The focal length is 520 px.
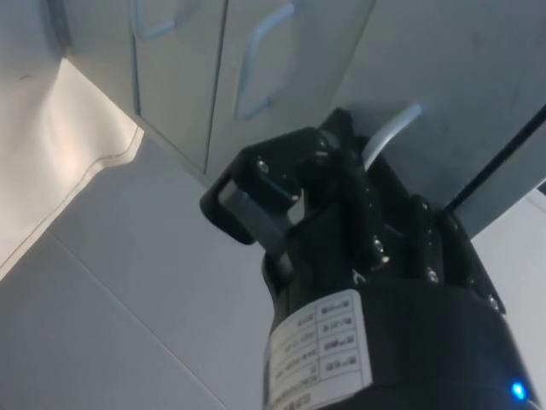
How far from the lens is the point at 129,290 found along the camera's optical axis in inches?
49.69

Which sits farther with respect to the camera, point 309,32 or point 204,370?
point 204,370

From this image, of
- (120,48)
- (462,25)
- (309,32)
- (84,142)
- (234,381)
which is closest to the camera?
(462,25)

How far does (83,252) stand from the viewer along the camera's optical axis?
1.29 meters

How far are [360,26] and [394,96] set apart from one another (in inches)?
1.38

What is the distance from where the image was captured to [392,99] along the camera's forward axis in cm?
21.6

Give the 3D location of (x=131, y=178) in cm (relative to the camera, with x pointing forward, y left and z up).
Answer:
(130.0, 35.8, 8.7)

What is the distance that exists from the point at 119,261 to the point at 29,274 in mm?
235

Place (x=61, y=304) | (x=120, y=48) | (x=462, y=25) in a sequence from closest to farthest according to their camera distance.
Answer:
(x=462, y=25) < (x=120, y=48) < (x=61, y=304)

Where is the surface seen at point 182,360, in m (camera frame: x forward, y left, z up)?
(1.220, 0.217, -0.342)

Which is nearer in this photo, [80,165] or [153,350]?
[80,165]

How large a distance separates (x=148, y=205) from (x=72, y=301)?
297 mm

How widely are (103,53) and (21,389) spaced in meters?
1.12

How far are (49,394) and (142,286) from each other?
13.09 inches

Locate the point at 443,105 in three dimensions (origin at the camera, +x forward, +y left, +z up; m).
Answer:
(0.209, -0.067, 0.043)

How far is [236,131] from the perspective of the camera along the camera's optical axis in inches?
13.43

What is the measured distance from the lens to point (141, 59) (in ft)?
1.21

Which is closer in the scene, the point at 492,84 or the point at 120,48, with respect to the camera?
the point at 492,84

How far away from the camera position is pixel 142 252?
1.27m

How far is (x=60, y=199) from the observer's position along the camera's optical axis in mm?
602

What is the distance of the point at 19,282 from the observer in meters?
1.30

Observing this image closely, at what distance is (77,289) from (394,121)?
121.4cm

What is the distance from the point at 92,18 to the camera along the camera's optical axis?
0.38 m
